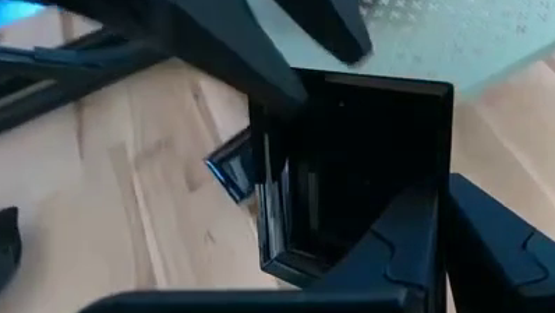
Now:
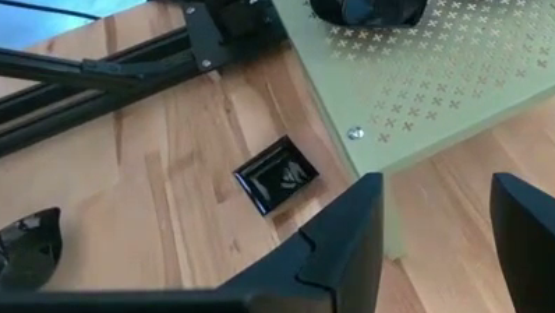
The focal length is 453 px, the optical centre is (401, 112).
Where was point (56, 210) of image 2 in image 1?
[13, 209]
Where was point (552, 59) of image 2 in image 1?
[532, 24]
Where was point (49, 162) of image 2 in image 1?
[5, 159]
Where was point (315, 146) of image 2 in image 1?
hidden
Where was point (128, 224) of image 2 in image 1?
[95, 219]
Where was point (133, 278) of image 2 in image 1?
[102, 276]
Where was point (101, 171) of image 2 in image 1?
[62, 165]
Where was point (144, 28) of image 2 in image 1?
hidden
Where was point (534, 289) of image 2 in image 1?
on the gripper
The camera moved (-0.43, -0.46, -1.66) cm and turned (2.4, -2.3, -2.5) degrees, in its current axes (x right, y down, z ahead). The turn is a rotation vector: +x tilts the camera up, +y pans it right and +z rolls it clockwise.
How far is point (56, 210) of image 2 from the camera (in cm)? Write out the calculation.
Match in image 1: (13, 209)
Lens distortion: too large to triangulate
Depth: about 41.5 cm
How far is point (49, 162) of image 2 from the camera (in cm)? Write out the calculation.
Match in image 1: (5, 159)
Lens distortion: too large to triangulate
Depth: about 48.2 cm
